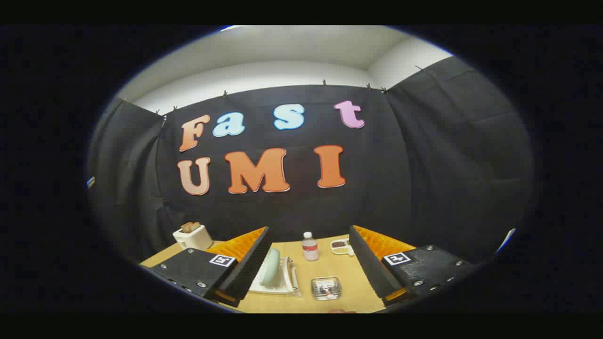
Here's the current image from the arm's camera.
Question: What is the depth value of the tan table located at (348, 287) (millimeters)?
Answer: About 356 mm

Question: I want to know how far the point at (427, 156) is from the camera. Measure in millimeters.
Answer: About 682 mm

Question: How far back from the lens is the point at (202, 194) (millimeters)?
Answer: About 768 mm

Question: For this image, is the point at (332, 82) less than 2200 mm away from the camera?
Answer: Yes

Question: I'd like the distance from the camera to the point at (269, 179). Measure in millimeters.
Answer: About 797 mm

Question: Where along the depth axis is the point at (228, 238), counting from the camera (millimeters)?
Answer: About 785 mm

